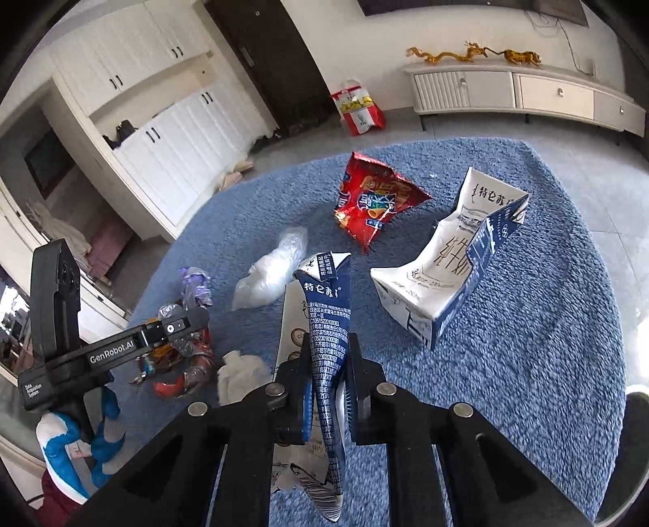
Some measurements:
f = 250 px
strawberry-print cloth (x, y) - Not in this picture.
the spot at (270, 333) distance from lens - 188 millimeters.
depth of the spot at (503, 313) - 123 millimeters.
flattened carton in frame - Yep.
